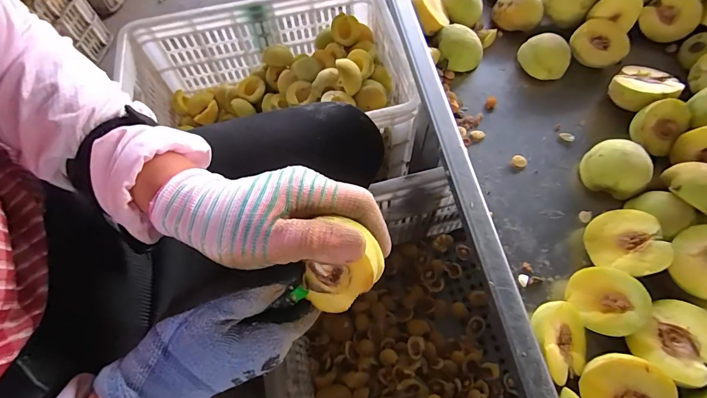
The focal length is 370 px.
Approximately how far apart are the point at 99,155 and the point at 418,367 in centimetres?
57.7

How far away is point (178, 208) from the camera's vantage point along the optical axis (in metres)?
0.232

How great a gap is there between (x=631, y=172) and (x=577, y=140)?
7.0cm

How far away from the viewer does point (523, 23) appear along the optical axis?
48.3 cm

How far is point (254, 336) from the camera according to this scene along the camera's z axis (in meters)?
0.224

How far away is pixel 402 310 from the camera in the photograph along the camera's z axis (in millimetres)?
699

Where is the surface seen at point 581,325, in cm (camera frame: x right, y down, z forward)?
(19.3, 10.7, 31.0)

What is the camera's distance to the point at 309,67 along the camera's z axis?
76.5 cm

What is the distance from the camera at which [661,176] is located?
1.246 feet

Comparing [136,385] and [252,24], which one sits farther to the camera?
[252,24]

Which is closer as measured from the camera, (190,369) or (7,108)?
(190,369)

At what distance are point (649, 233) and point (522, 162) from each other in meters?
0.130

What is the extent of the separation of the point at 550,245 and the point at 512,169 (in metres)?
0.089

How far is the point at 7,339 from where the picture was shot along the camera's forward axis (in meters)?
0.217

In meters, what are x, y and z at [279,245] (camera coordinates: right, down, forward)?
(-0.043, 0.027, 0.212)

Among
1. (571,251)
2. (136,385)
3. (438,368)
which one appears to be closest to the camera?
(136,385)

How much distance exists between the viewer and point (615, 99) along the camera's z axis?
42.4 cm

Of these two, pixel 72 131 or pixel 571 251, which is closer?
pixel 72 131

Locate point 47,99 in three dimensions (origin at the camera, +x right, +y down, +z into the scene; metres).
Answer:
(-0.206, -0.067, 0.245)

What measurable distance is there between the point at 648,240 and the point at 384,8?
59.4 centimetres

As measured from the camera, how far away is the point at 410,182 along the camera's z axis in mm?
537

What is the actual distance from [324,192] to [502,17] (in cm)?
41.7

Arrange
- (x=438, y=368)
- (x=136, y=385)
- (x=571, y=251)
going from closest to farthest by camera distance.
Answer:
(x=136, y=385) < (x=571, y=251) < (x=438, y=368)
